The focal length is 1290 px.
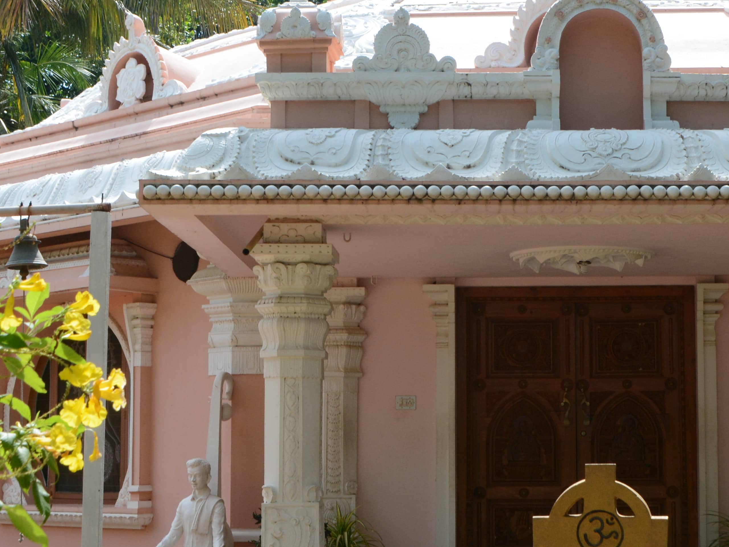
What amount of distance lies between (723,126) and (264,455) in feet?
13.7

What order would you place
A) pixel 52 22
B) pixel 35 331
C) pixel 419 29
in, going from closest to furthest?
pixel 35 331
pixel 419 29
pixel 52 22

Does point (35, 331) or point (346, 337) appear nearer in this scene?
point (35, 331)

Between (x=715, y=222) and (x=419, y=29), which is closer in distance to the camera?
(x=715, y=222)

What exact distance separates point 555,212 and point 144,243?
523 centimetres

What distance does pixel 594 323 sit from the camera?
10.5 m

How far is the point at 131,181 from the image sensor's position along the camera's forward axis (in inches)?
456

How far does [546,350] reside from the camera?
1050cm

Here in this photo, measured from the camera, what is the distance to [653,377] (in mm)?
10443

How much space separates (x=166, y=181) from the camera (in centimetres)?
773

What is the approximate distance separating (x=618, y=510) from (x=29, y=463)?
159 inches

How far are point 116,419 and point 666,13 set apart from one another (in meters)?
6.37

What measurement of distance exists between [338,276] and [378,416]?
46.5 inches

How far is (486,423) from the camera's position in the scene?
10.5 m

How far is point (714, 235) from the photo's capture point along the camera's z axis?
8440 millimetres

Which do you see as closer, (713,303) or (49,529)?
(713,303)

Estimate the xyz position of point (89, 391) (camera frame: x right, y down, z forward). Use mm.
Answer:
(-511, 220, 2483)

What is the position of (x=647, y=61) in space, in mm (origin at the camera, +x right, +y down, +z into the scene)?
(2018, -1515, 9034)

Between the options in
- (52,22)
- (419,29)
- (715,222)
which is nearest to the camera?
(715,222)

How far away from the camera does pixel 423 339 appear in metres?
10.6

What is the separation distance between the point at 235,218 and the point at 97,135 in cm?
480

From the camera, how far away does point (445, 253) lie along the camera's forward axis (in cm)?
948

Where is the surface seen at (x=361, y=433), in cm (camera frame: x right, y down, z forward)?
(-2, 130, 1059)
